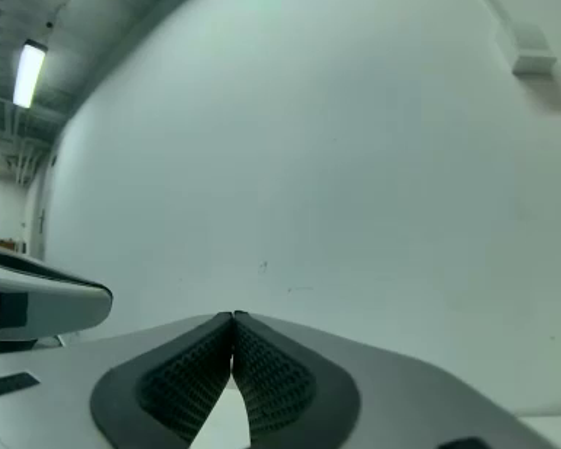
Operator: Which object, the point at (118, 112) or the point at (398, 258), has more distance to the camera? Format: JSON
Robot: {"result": "point at (118, 112)"}
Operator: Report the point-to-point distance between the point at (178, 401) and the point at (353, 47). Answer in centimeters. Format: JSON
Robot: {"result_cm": 53.2}
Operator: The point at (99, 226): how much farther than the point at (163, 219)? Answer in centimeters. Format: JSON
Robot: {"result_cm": 22.1}
